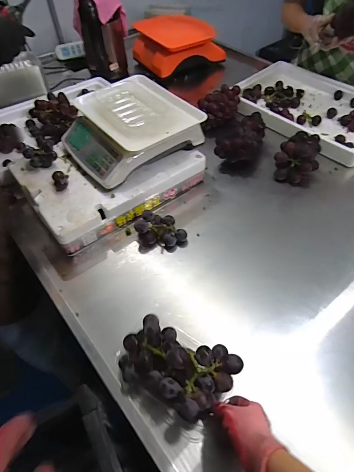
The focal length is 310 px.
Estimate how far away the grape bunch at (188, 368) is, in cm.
47.6
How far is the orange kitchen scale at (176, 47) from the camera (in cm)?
117.1
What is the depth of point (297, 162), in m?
0.75
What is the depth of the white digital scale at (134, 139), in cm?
75.2
